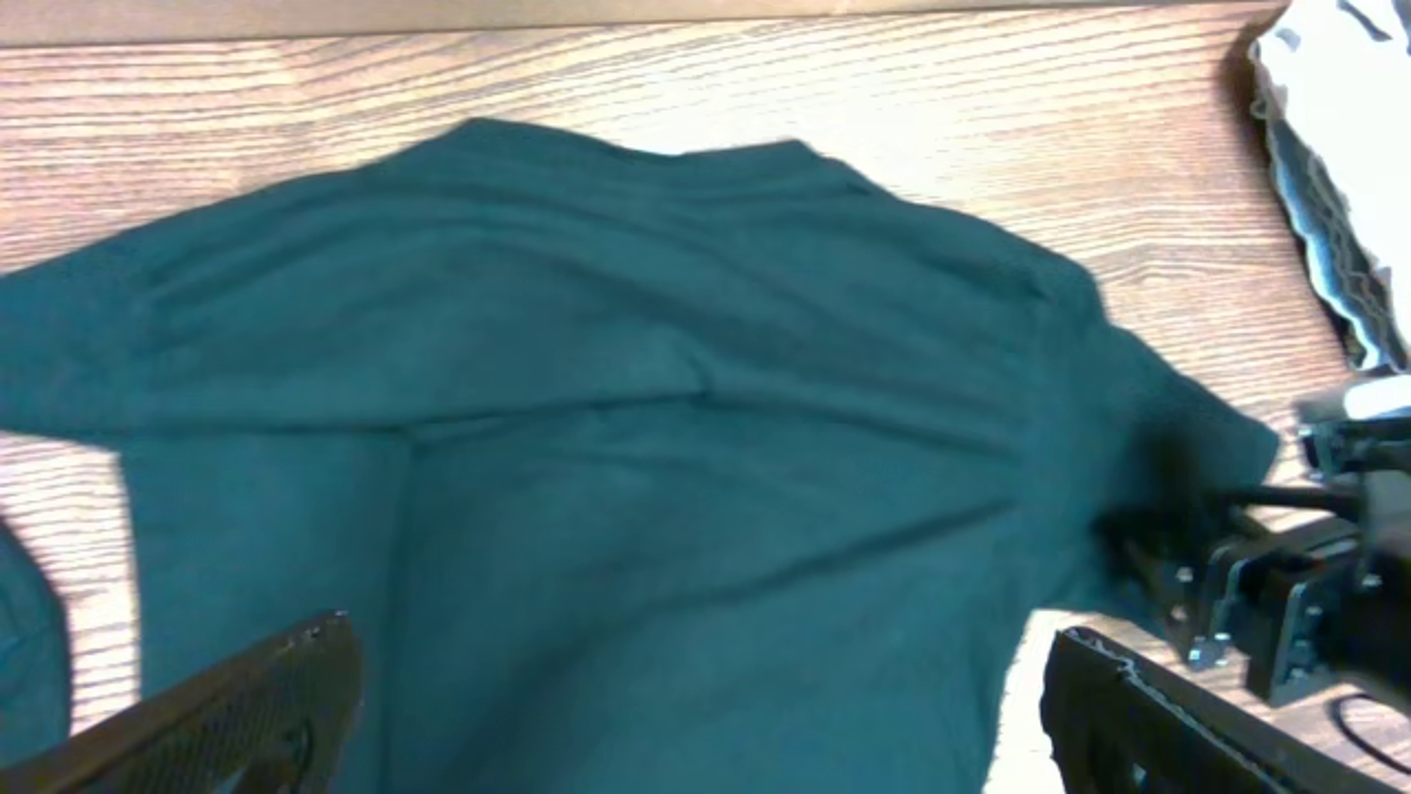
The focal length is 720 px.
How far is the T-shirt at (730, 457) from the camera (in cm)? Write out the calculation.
Real size: about 59.9 cm
Edges: (120, 457), (1271, 457)
Size in the image = 1271 - 120 = 1151 px
Depth = focal length * real size / size in the image = 720 * 59.9 / 1151 = 37.5 cm
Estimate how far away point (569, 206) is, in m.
0.366
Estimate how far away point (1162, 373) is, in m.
0.413
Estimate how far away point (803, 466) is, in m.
0.371
